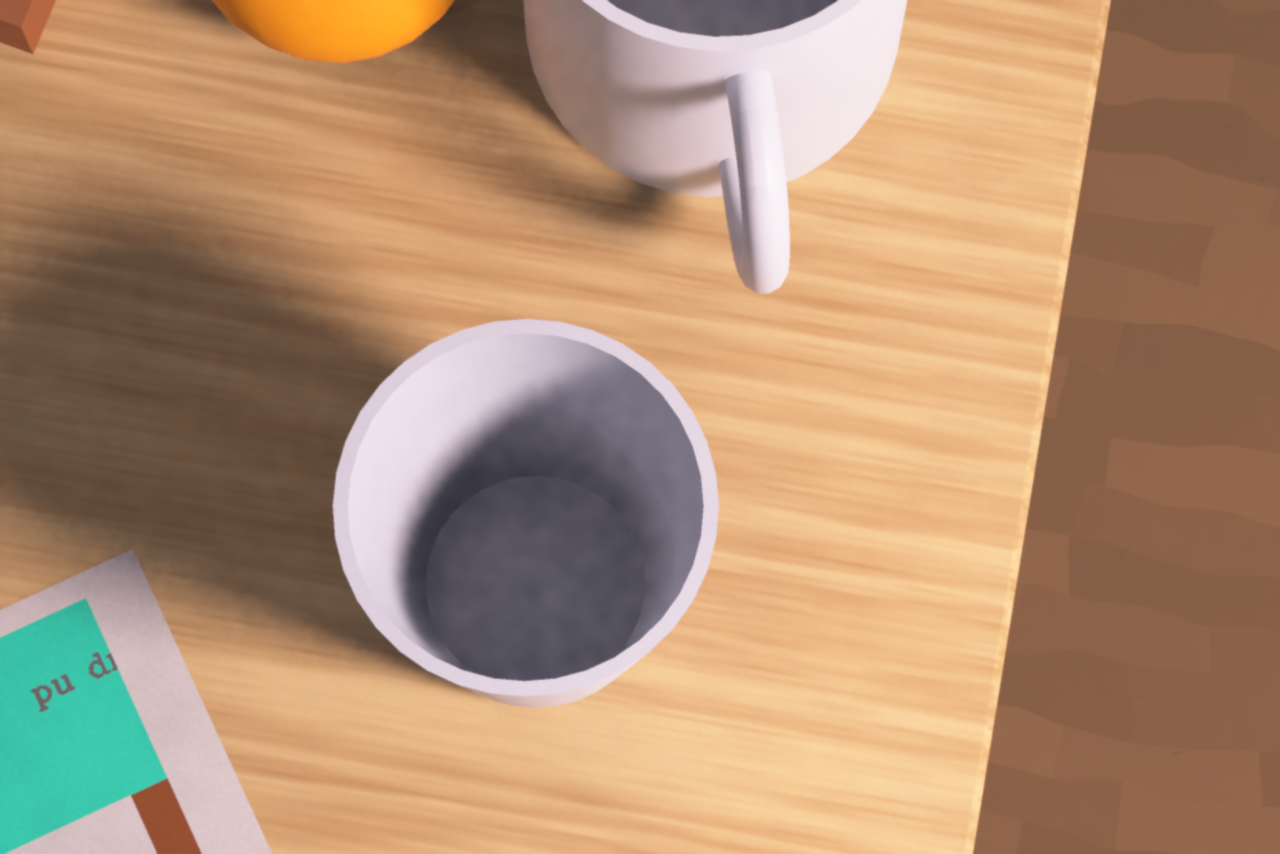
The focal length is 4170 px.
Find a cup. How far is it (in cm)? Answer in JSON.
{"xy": [526, 510], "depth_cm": 92.5}
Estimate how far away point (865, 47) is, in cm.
88.3
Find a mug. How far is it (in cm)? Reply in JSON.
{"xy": [715, 93], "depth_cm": 87.1}
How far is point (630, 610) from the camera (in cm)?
92.0
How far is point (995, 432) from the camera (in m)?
0.933
